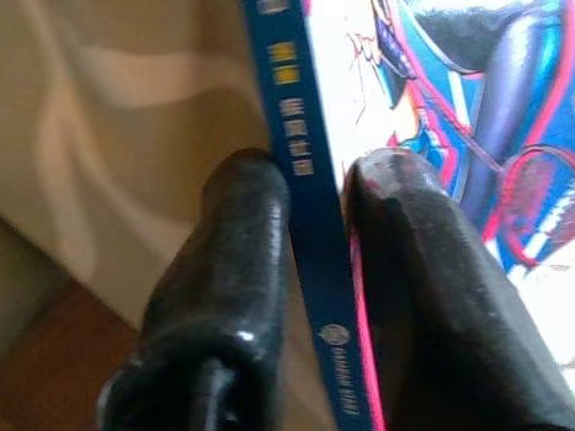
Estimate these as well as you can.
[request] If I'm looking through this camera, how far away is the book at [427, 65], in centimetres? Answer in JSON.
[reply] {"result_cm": 12.6}
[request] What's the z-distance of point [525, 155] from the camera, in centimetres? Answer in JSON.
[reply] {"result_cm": 15.2}
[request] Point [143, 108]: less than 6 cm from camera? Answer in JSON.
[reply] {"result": false}
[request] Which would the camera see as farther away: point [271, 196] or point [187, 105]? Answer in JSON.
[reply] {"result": "point [187, 105]"}
